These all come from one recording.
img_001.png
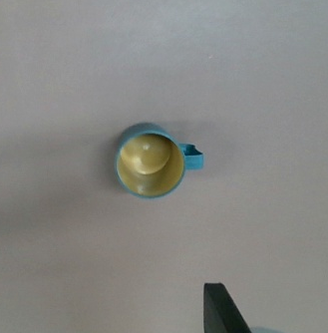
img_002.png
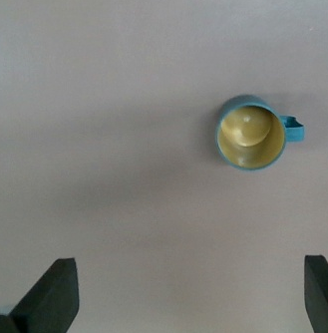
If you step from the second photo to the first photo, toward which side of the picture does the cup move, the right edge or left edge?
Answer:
left edge
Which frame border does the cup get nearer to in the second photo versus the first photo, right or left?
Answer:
right
